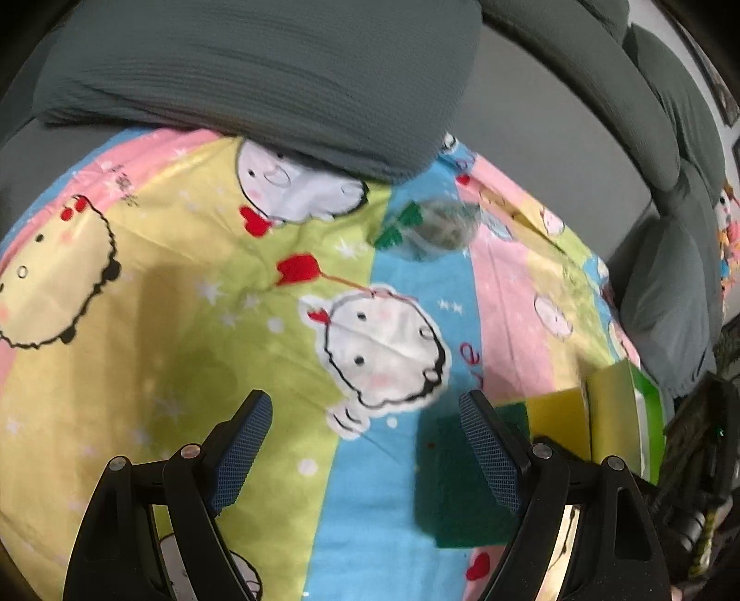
- Which is closest to the camera between point column 540, row 242 and point column 284, row 197?
- Point column 284, row 197 is closer to the camera.
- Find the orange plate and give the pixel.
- I can't see the orange plate here.
- I need the actual distance from point column 311, row 372 to point column 412, row 304, not the on-screen one. (Unit: centimetres)
- It's about 10.8 cm.
